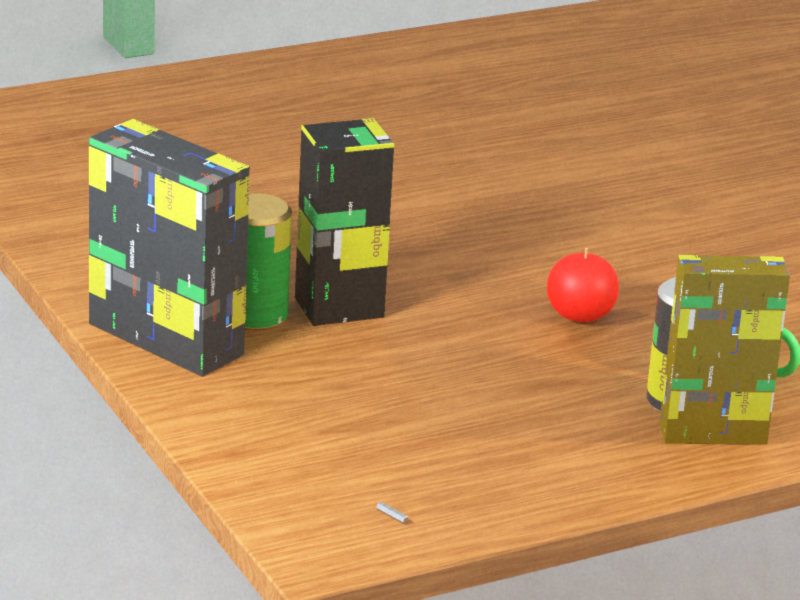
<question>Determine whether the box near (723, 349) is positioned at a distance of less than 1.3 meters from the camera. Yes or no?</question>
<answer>no</answer>
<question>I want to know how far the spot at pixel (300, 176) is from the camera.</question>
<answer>2.69 meters</answer>
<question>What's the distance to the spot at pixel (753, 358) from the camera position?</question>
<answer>2.51 meters</answer>
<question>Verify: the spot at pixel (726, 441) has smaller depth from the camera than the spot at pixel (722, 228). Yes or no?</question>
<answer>yes</answer>
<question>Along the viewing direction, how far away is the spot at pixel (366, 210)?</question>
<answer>2.67 meters</answer>
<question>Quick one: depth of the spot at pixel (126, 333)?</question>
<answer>2.66 meters</answer>
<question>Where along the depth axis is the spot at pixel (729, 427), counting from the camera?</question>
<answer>2.54 meters</answer>
